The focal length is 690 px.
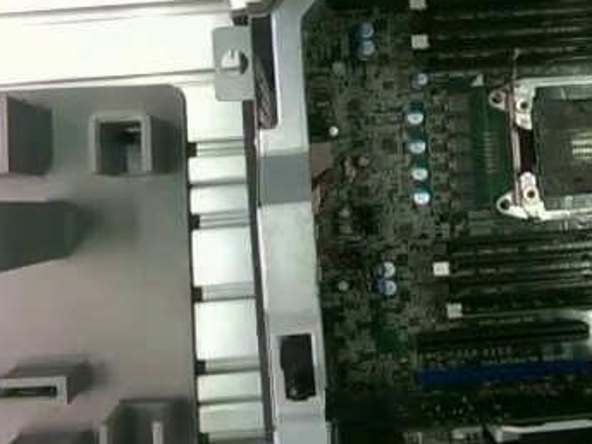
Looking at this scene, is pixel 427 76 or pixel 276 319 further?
pixel 427 76

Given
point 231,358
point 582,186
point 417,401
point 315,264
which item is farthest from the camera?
point 231,358

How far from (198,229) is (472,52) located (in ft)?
0.577

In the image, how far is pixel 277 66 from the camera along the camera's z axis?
222mm

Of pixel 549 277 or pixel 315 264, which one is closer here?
pixel 315 264

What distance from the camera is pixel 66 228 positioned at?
37.0 centimetres

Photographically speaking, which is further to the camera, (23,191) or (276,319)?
(23,191)

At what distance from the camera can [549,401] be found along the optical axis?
0.310 m

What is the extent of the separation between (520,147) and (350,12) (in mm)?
115

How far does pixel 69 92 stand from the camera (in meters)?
0.372

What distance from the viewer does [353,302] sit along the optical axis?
361 millimetres

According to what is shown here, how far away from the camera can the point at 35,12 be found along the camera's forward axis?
376 mm

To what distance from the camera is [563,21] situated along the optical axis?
350mm

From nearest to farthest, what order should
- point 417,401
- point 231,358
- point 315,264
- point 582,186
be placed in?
point 315,264
point 417,401
point 582,186
point 231,358

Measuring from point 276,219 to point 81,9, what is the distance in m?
0.235

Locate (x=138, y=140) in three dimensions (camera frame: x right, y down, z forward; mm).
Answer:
(-83, -44, 363)

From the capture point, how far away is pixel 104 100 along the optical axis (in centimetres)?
37.2

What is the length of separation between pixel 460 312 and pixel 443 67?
0.128 metres

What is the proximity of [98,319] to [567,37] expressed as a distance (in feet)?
0.961

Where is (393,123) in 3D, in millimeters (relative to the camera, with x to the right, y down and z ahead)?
(52, -53, 357)

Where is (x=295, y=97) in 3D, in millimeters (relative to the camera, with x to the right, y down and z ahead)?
(0, -41, 222)

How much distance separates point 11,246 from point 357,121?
17.7 centimetres

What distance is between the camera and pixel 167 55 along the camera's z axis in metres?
0.375
